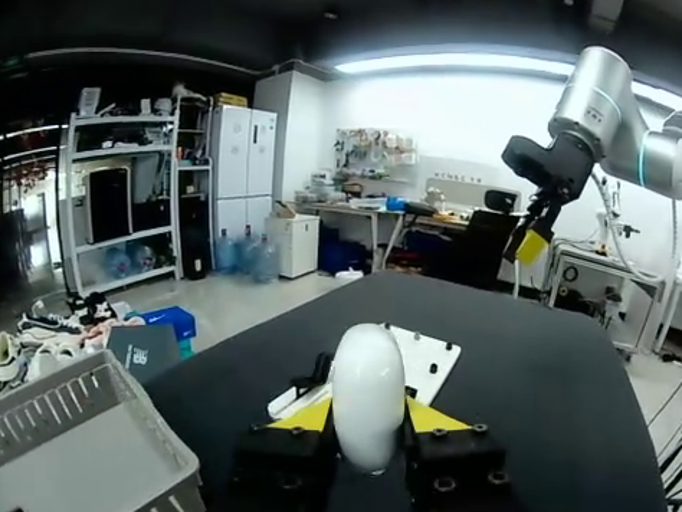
Q: Give the depth of pixel (x=597, y=400) relative to the camera. [feet] Round it.
A: 1
Q: Please give distance of pixel (x=446, y=424) from pixel (x=262, y=265). [feet] Round it.
A: 10
Q: the depth at pixel (x=358, y=184) in feet? Round it.
A: 12
Q: Depth order question: does pixel (x=446, y=424) come after pixel (x=115, y=292) going away from the camera?
A: No.
Q: What's the straight distance from pixel (x=358, y=184) over to pixel (x=597, y=400) in feet? Round it.
A: 12
